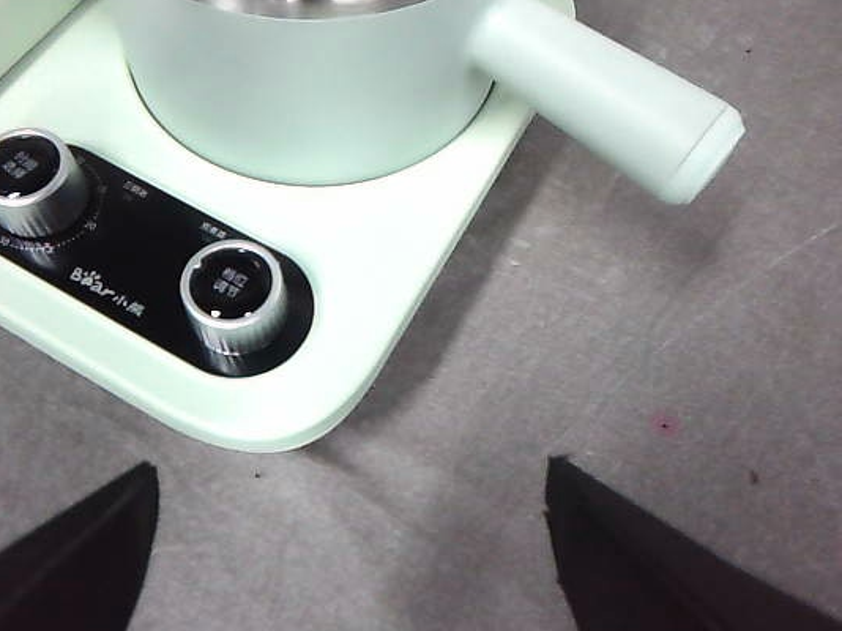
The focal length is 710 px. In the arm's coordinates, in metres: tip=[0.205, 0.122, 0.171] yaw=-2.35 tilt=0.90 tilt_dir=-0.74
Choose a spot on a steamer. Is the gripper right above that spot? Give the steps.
Steamer: pixel (292, 87)
Where the gripper would land: (365, 609)
Offset right in the picture ≈ -0.021 m
Offset up in the picture ≈ 0.135 m
Picture right, in the arm's axes = (cos(yaw), sin(yaw)) = (cos(-2.35), sin(-2.35)) = (-0.703, -0.711)
Picture up, in the arm's axes = (-sin(yaw), cos(yaw)) = (0.711, -0.703)
Move = offset right * picture right + offset up * picture up = -0.021 * (-0.703, -0.711) + 0.135 * (0.711, -0.703) = (0.111, -0.080) m
Target = tip + move = (0.205, 0.122) + (0.111, -0.080) = (0.316, 0.042) m
Length of the move = sqrt(0.111^2 + (-0.080)^2) = 0.137 m
Lined up (within 0.02 m)? 0.137 >= 0.02, so no
